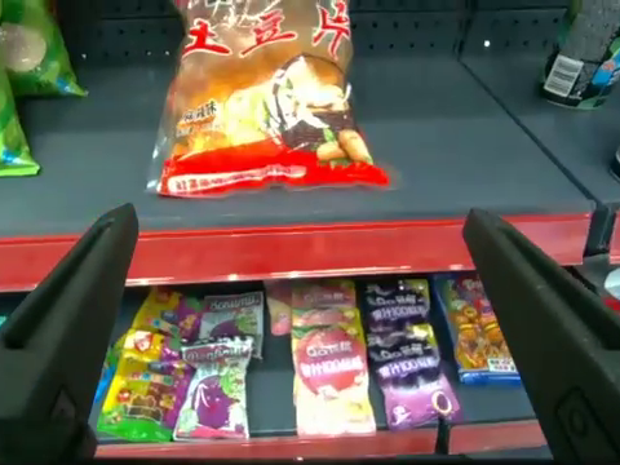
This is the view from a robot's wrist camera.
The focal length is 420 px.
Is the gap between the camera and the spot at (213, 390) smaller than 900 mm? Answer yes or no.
Yes.
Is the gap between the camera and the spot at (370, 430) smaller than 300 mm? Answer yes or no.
No.
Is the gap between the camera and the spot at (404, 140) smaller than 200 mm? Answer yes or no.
No.
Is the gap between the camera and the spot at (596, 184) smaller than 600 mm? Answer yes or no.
Yes.
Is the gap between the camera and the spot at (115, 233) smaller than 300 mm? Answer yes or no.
Yes.
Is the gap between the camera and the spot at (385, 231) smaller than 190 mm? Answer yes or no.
No.
